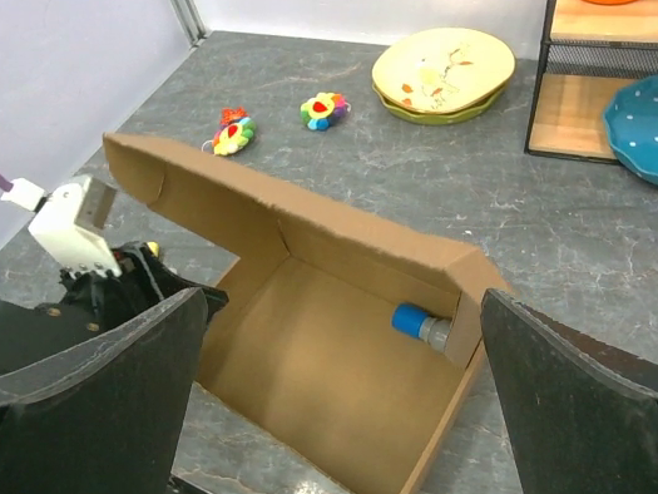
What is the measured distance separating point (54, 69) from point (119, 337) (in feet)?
2.711

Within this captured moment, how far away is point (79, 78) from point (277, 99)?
1.102 feet

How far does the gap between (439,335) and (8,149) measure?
68.9cm

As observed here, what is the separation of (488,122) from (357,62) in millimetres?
262

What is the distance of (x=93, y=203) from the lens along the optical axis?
0.355 metres

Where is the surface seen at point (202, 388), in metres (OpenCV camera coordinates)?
(-0.126, 0.141, 0.498)

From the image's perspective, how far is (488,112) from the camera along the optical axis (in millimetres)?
674

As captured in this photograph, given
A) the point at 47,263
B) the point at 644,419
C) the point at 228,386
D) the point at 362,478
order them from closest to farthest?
the point at 644,419 → the point at 362,478 → the point at 228,386 → the point at 47,263

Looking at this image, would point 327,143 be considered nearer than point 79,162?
Yes

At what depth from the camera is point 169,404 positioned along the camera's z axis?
0.125 metres

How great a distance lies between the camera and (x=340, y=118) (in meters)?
0.725

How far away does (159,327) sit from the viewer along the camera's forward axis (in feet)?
0.388

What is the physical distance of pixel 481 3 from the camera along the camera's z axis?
71.8 centimetres

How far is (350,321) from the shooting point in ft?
1.683

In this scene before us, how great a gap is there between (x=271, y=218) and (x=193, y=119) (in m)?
0.370

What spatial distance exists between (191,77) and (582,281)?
720 mm

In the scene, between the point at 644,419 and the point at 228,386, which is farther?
the point at 228,386

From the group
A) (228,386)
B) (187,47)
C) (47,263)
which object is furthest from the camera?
(187,47)

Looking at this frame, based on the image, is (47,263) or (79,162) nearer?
(47,263)

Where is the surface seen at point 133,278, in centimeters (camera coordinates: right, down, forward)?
(-14.6, 2.4, 37.1)

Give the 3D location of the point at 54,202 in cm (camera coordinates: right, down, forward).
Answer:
(-19.3, -3.2, 35.0)

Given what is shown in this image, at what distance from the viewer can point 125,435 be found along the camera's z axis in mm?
101

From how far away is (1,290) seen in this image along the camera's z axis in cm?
65.2
